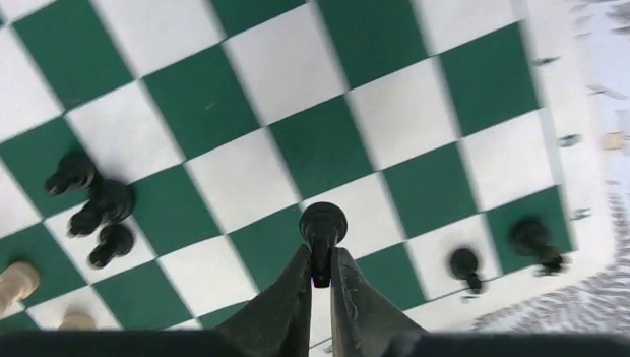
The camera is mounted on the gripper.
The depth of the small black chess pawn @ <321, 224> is 151 millimetres.
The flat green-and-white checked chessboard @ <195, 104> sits 182 millimetres from the camera.
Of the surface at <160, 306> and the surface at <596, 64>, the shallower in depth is the surface at <596, 64>.
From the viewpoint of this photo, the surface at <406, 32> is 174 millimetres away.
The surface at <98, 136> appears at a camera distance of 186 millimetres.
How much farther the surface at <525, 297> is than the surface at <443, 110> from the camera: 32 millimetres.
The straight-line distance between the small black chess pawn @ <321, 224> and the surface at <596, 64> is 133 millimetres.
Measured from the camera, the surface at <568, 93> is 182 millimetres away.
